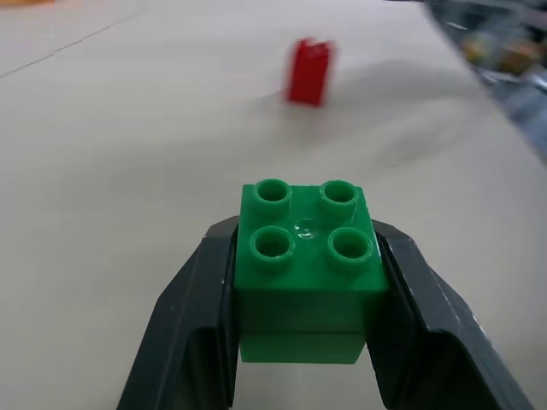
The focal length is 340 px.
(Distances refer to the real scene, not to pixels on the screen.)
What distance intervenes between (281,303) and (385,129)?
20.1cm

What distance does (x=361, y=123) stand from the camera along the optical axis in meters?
0.243

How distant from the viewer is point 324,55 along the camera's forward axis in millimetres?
241

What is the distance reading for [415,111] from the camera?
0.264m

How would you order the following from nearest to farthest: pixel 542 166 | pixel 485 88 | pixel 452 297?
pixel 452 297 → pixel 542 166 → pixel 485 88

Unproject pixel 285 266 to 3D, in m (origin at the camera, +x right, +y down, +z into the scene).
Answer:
(0.003, 0.012, 0.068)

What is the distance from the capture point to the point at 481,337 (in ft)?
0.198

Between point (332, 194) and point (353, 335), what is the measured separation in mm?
34

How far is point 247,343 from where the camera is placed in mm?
79

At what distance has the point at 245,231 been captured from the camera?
7.7cm

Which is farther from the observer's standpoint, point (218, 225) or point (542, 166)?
point (542, 166)

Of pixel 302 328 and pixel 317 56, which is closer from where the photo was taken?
pixel 302 328

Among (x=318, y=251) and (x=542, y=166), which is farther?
(x=542, y=166)

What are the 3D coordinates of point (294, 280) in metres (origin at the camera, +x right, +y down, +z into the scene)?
(0.004, 0.015, 0.067)

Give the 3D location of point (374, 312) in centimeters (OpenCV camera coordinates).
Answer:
(2.1, 2.2, 7.1)

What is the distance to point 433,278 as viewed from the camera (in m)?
0.066

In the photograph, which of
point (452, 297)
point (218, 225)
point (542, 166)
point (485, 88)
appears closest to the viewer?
point (452, 297)

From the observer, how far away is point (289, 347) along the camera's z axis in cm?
7.9

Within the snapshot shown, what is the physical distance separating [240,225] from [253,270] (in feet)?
0.042

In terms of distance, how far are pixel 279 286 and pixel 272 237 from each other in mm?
11

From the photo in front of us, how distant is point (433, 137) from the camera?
9.24 inches
